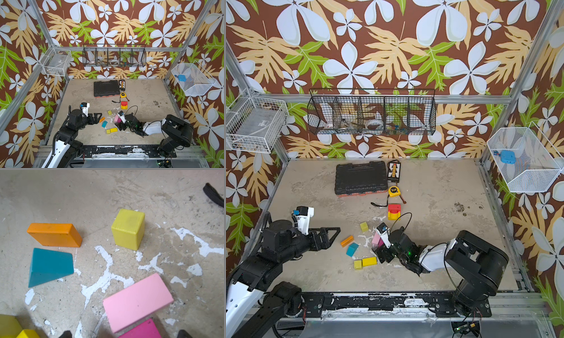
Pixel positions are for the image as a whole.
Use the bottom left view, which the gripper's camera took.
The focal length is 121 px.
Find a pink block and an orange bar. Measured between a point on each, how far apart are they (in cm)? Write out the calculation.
Pink block: pixel (136, 301), depth ≈ 10.9 cm
Orange bar: pixel (55, 234), depth ≈ 14.2 cm
Offset across the image ≈ 11.4 cm
Depth offset = 14.2 - 10.9 = 3.3 cm
Distance = √(offset across the image² + depth offset²) = √(11.4² + 3.3²) = 11.9 cm
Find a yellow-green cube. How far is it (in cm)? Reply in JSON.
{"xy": [128, 228], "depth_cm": 12.7}
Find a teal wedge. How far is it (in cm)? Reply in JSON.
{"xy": [49, 264], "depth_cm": 13.4}
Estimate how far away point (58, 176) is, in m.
0.247
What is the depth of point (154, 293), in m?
0.110
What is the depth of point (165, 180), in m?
0.199
